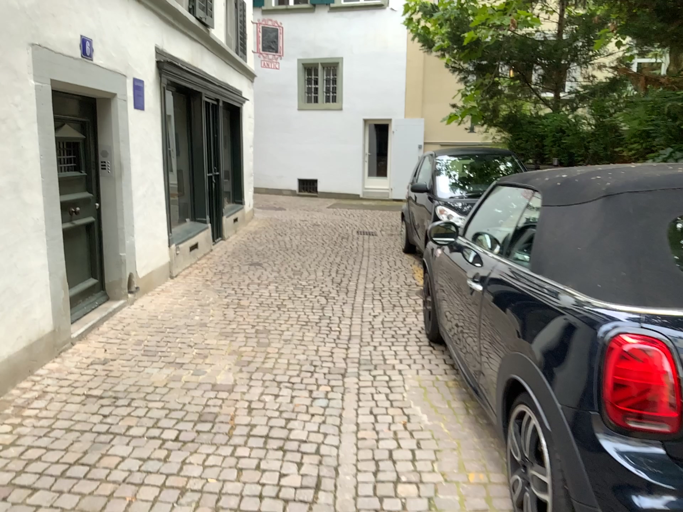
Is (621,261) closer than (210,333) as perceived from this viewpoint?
Yes

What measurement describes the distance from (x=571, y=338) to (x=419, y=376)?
2.11m

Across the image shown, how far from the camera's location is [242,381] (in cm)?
375

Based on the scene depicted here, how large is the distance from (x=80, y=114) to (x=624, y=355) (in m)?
4.23

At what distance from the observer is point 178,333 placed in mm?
4676

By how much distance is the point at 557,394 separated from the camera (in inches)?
77.6

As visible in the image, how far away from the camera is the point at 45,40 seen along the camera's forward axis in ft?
12.0

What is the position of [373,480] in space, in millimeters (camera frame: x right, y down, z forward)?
(176, 1044, 2662)

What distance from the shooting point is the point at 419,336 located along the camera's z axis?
4.82 metres

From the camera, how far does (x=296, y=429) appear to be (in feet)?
10.3

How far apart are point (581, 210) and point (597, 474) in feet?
3.34

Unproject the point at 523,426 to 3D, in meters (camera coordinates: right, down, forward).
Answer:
(0.75, 0.68, 2.28)

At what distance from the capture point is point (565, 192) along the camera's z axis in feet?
7.97

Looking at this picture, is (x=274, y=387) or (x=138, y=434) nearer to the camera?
(x=138, y=434)

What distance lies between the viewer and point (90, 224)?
4699 mm

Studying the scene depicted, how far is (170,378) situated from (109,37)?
9.46 ft

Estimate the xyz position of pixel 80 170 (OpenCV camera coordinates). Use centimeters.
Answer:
(-200, -67, 447)

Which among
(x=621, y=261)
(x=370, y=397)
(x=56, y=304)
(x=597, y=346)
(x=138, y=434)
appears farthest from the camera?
(x=56, y=304)

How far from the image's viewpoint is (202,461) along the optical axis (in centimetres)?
275

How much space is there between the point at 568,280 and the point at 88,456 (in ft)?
7.63

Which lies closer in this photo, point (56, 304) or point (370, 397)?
point (370, 397)

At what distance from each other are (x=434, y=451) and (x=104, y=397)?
1.97 metres

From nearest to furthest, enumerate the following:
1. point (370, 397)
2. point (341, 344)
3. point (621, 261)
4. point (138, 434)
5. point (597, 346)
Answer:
point (597, 346) < point (621, 261) < point (138, 434) < point (370, 397) < point (341, 344)
